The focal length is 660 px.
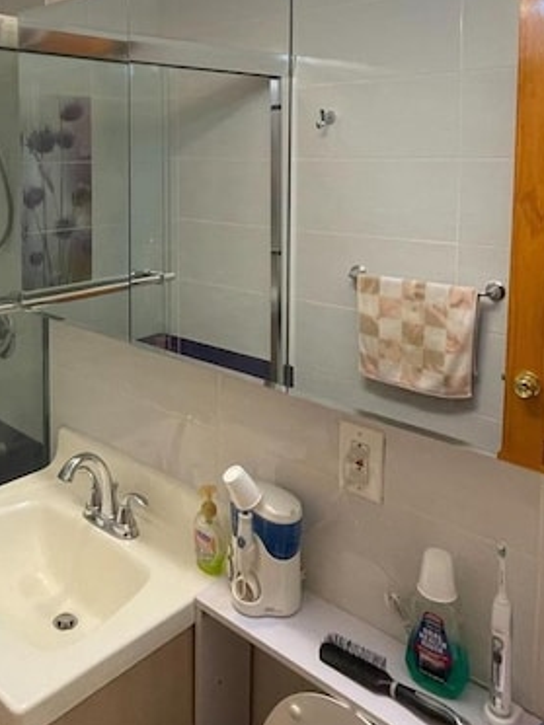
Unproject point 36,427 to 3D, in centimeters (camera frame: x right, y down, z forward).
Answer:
(-67, 18, 185)

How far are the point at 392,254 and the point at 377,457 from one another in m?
0.33

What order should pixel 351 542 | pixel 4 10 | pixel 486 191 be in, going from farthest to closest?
pixel 4 10, pixel 351 542, pixel 486 191

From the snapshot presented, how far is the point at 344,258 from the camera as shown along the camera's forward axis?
115 centimetres

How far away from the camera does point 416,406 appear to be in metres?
1.10

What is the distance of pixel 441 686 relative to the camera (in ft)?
3.91

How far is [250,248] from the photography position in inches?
50.1

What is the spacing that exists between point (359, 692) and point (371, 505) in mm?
262

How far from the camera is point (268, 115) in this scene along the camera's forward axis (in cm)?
116

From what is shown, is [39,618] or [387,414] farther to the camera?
[39,618]

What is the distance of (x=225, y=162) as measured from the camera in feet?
4.13

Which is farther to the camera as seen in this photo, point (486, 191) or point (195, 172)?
point (195, 172)

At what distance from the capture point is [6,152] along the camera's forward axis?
162 centimetres

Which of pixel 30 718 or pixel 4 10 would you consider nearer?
pixel 30 718

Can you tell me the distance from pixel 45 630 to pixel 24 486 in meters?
0.35

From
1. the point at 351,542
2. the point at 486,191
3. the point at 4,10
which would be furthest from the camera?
the point at 4,10

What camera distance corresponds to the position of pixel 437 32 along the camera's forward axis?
95 centimetres

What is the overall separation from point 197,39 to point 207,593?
1.06 metres

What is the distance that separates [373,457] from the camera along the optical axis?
1202mm

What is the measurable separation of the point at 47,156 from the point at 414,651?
4.08 feet

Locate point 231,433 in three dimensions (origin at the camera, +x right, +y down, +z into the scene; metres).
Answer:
(-0.09, 0.12, 1.39)

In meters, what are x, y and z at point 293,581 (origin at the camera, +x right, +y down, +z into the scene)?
(0.02, 0.36, 1.30)

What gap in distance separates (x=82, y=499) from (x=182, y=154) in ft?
2.87
